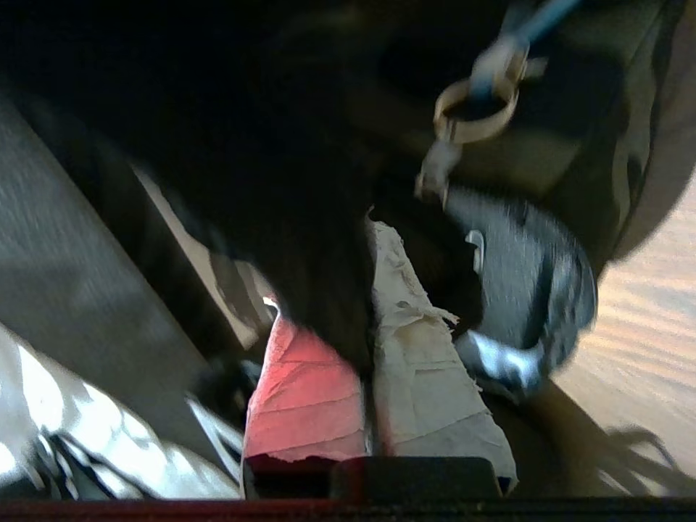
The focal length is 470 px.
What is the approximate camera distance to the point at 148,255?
86.7 centimetres

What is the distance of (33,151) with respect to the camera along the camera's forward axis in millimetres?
634

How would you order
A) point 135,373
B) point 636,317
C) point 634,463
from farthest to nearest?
point 135,373, point 634,463, point 636,317

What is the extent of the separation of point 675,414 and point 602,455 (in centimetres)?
13.6

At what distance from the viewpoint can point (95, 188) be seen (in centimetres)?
74.6

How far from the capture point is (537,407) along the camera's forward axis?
0.593 metres

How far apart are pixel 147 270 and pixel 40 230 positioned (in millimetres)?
226

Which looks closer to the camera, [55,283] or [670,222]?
[670,222]

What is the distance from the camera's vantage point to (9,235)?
2.096ft

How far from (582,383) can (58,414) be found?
79.1 cm

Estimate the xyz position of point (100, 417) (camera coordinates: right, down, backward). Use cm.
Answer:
(-45.1, 28.6, -80.8)

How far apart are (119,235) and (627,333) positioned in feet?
2.510

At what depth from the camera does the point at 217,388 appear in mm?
518

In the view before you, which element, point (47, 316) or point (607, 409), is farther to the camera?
point (47, 316)

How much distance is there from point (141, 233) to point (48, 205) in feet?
0.610

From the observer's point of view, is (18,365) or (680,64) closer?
(680,64)

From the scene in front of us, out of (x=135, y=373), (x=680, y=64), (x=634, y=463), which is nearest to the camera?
(x=680, y=64)

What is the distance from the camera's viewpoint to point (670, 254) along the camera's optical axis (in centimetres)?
36.3

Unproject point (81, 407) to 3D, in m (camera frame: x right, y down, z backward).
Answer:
(-0.473, 0.260, -0.785)

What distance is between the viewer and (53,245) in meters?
0.697

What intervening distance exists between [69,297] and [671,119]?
2.657ft

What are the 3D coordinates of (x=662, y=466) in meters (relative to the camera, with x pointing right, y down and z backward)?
(0.346, 0.228, -0.541)

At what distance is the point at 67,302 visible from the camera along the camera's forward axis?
0.740 meters
